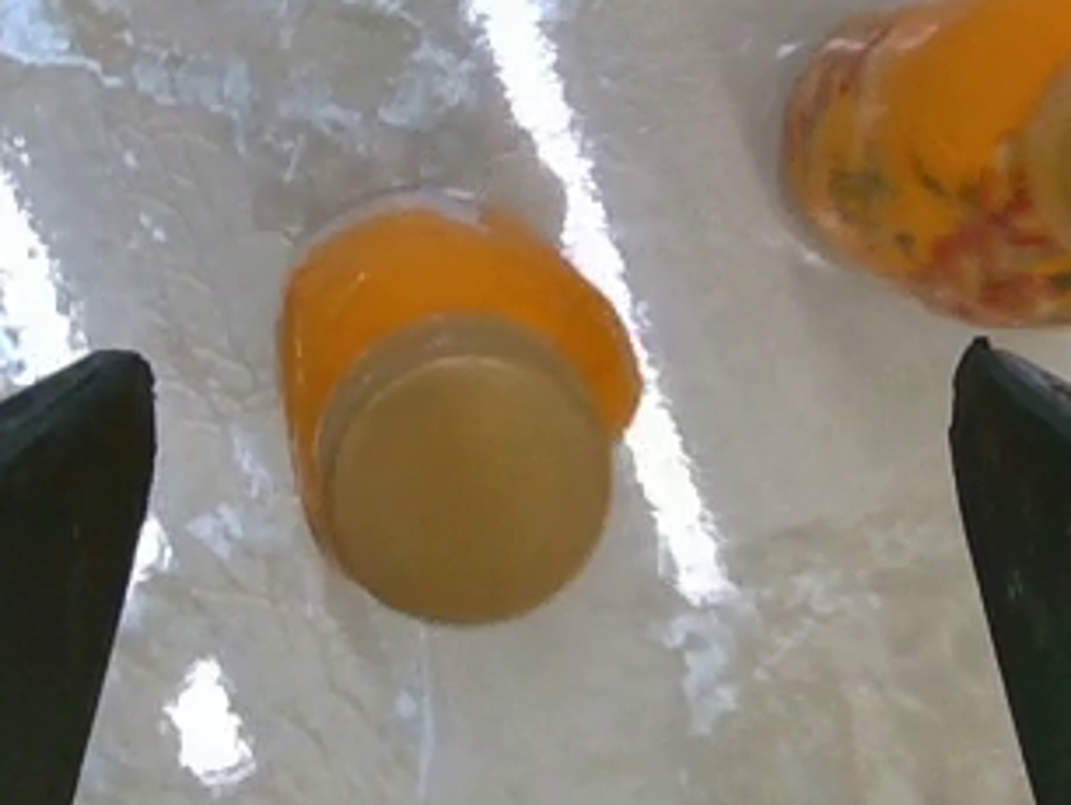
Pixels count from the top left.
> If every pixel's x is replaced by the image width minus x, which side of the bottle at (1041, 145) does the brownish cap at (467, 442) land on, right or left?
Right.
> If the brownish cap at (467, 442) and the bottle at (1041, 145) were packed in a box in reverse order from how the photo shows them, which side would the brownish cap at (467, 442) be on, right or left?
Right.
